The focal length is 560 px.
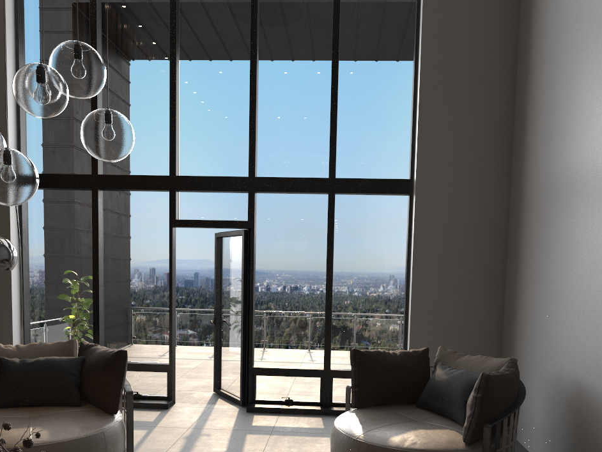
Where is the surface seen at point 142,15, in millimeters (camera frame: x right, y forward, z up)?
(-1695, 6467, 2217)

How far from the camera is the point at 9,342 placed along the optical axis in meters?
6.02

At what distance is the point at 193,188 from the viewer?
243 inches

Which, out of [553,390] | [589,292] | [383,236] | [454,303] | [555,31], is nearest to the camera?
[589,292]

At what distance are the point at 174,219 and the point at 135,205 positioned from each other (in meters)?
0.51

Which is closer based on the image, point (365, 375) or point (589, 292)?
point (589, 292)

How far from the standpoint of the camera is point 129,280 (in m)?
6.25

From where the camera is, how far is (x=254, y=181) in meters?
6.13

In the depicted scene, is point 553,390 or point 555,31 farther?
point 555,31

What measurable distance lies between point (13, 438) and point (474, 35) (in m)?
5.42

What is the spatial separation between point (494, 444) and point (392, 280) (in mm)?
2578

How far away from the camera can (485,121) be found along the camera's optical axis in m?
5.84

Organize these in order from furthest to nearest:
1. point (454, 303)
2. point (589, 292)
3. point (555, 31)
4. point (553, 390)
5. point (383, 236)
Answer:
point (383, 236) → point (454, 303) → point (555, 31) → point (553, 390) → point (589, 292)

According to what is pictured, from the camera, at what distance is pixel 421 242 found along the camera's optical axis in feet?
19.0

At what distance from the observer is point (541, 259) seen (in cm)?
472

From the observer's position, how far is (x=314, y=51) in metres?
6.30

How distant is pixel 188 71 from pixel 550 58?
3.61 meters

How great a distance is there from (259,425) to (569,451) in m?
2.80

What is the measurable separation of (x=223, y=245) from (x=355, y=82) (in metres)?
2.34

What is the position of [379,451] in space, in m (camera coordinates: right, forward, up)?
(0.53, 3.59, -1.51)

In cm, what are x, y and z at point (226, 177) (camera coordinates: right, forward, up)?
(-79, 616, 50)

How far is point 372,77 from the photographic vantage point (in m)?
6.23

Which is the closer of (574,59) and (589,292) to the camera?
(589,292)
